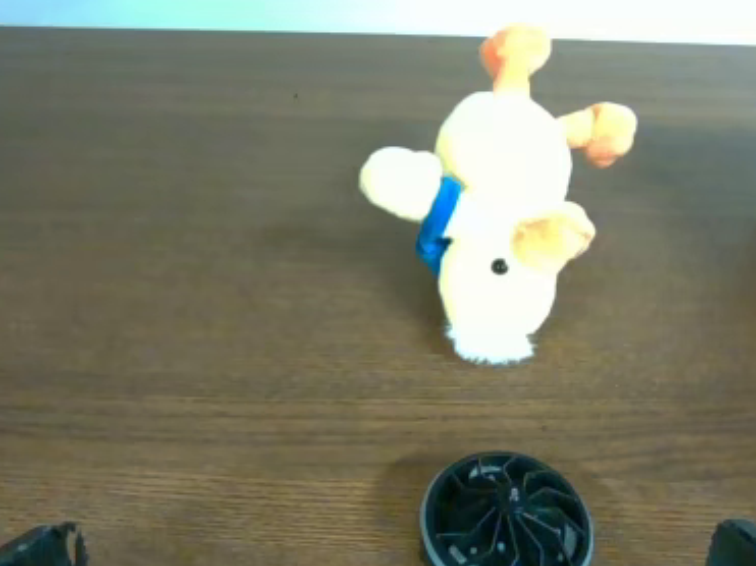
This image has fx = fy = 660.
> If a curtain were drawn across the photo starting from the left edge, would the black round disc near column 504, row 534 be hidden before the centre is?
(1) no
(2) yes
1
> Moving sideways at a steady speed, the black round disc near column 504, row 534 would exit the picture slowest by heading which way, left or right?
(1) left
(2) right
1
> To get farther from the yellow plush duck near column 498, row 214, which way should the gripper slide sideways in the camera's view, left or right?
(1) left
(2) right
1
